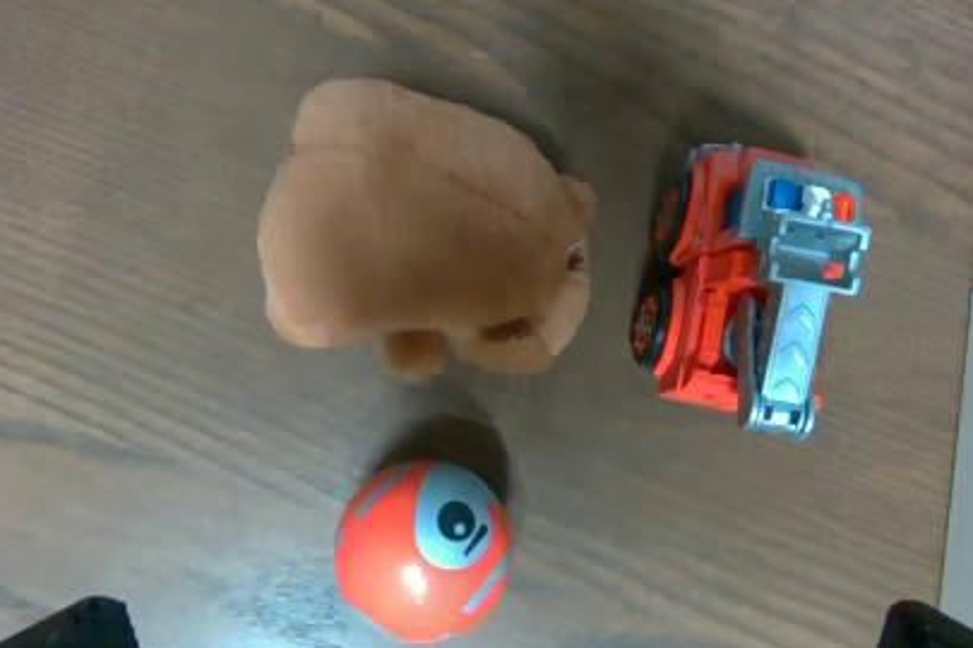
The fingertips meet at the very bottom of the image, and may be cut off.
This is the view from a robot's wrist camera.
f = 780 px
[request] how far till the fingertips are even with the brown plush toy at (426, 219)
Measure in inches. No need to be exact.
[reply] Approx. 5 in
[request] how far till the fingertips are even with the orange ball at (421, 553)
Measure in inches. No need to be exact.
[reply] Approx. 5 in
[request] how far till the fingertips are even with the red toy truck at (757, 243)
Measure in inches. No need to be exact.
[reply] Approx. 6 in
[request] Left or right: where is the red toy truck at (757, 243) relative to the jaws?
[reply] Right
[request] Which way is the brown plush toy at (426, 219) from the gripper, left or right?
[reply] Left
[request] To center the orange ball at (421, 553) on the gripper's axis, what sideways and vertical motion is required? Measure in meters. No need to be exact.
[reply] Left 0.02 m, then down 0.08 m
